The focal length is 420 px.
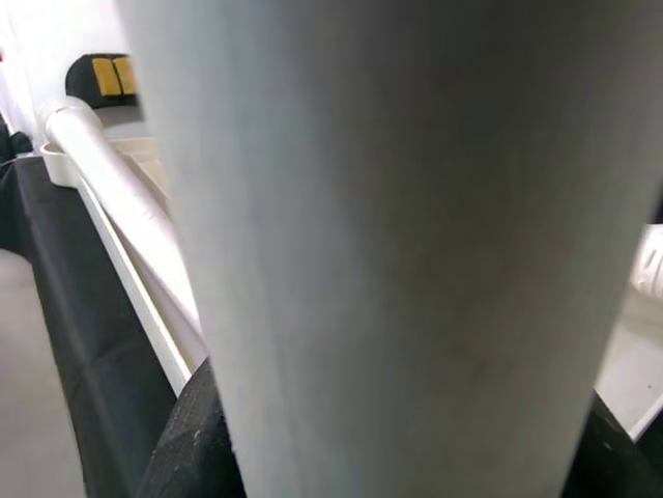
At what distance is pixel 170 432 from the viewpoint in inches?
2.49

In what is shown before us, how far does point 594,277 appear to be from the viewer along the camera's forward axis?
51 mm

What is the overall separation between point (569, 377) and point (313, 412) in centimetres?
3.5

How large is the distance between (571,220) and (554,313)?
0.012 meters

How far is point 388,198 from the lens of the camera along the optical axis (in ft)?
0.141

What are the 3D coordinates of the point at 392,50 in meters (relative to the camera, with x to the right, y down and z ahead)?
(0.006, -0.018, 0.039)

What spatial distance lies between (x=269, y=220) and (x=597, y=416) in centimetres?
6.0

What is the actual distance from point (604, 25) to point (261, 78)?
33 millimetres

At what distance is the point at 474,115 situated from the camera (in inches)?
1.59

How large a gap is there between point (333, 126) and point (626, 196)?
0.035m

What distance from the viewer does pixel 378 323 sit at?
4.9 centimetres

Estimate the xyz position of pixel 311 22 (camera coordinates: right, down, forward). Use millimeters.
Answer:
(-2, -21, 39)

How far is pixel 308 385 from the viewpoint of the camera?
55 millimetres

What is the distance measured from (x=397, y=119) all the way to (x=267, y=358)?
3.5 cm

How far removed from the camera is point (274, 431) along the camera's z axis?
0.061 m

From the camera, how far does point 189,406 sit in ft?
0.217

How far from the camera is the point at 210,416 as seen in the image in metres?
0.065

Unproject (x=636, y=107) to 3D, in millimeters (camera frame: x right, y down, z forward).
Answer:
(32, -14, 44)
